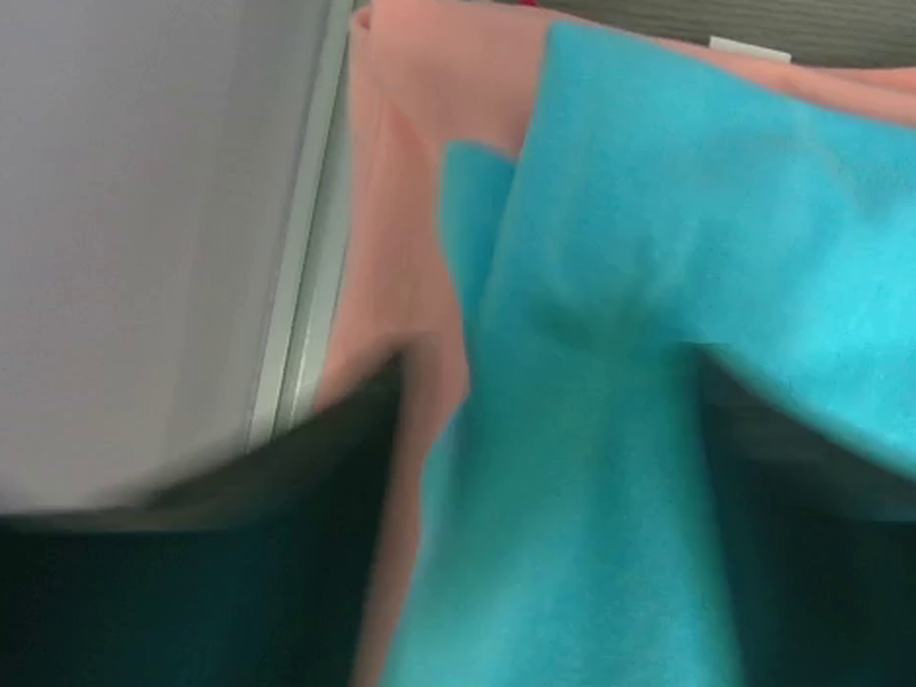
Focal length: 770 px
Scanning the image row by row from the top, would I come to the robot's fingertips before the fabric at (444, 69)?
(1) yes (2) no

2

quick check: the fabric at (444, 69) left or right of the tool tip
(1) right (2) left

2

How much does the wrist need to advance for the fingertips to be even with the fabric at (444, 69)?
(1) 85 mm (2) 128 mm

1

